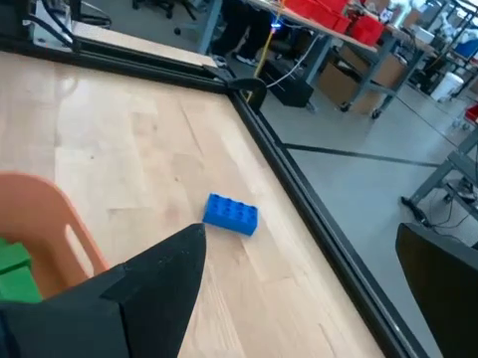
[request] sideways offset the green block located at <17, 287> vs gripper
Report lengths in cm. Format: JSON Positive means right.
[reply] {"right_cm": -18.3}
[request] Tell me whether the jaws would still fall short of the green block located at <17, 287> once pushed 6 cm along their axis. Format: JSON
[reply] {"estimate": true}
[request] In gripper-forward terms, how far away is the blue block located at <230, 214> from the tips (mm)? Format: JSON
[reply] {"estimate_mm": 245}
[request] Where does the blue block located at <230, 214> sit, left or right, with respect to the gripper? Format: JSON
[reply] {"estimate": "left"}
